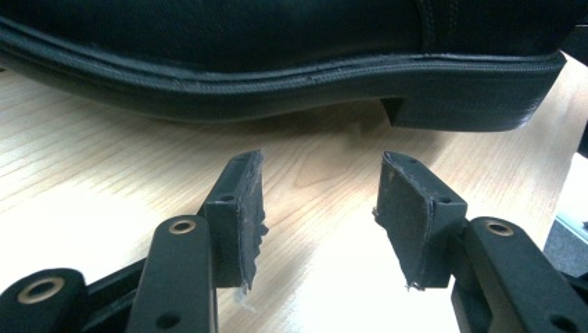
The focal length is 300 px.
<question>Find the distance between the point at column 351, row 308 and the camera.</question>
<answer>About 13.5 cm.</answer>
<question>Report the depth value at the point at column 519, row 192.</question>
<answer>About 19.9 cm.</answer>
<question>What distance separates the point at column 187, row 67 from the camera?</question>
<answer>About 11.2 cm.</answer>
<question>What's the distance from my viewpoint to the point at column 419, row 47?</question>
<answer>About 11.9 cm.</answer>
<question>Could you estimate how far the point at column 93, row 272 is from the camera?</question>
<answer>About 12.0 cm.</answer>
